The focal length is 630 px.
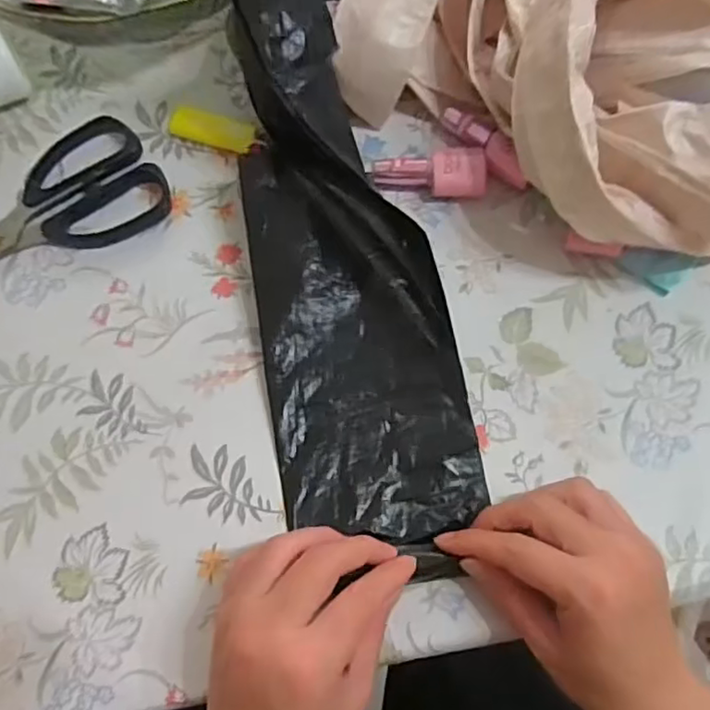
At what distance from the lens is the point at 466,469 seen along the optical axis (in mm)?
348

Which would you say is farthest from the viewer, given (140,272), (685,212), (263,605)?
(140,272)

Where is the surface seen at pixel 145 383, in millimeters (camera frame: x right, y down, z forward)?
(-123, 20, 371)

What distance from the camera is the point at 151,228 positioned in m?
0.413

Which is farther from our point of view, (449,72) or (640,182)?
(449,72)

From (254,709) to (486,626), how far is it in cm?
13.4

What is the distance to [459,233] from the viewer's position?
1.354 feet

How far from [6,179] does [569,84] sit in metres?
0.342

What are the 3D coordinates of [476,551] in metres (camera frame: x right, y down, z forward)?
(0.061, 0.100, 0.301)

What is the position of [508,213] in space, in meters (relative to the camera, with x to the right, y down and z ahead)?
(0.097, -0.085, 0.419)

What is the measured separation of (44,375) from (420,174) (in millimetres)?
259

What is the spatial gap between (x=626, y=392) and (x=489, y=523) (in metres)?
0.127

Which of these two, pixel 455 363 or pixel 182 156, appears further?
pixel 182 156

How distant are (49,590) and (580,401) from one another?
316 mm

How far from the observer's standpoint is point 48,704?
297 mm

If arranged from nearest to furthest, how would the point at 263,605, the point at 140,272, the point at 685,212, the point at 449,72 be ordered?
the point at 263,605 → the point at 685,212 → the point at 140,272 → the point at 449,72

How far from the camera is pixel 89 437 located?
0.357 m

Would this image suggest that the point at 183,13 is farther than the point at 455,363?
Yes

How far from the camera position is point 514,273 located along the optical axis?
0.404 metres

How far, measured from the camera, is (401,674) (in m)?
0.517

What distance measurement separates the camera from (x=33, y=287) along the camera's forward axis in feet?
1.299

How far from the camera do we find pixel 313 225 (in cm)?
38.4

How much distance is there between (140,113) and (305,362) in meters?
0.214
